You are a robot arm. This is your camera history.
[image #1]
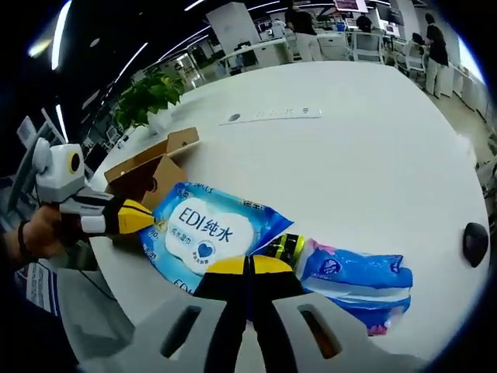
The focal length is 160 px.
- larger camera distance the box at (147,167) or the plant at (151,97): the plant
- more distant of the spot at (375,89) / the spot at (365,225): the spot at (375,89)
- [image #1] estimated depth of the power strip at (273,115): 15.7 inches
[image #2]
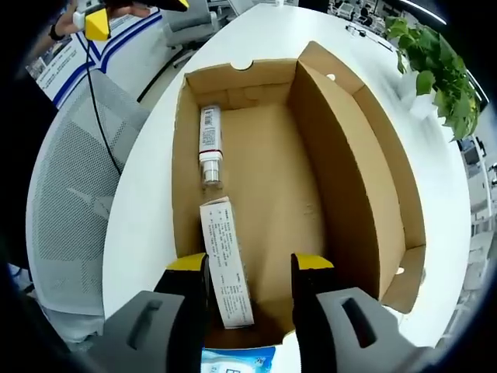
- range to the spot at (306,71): 6.2 inches
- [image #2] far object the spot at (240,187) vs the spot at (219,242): the spot at (240,187)
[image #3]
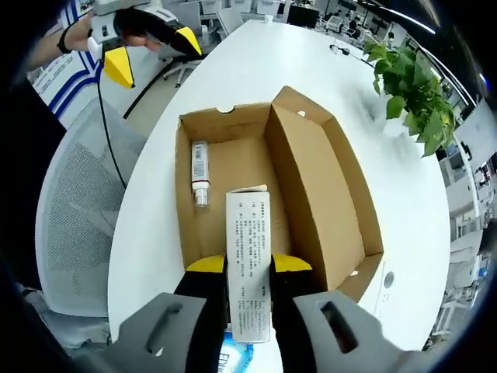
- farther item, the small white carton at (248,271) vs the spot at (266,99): the spot at (266,99)
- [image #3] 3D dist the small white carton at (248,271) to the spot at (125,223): 11.1 inches
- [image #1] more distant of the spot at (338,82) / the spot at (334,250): the spot at (338,82)
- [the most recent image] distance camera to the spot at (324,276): 6.2 inches
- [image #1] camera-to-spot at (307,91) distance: 16.9 inches
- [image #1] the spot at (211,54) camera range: 165.4 inches
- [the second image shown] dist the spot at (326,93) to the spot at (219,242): 7.6 inches
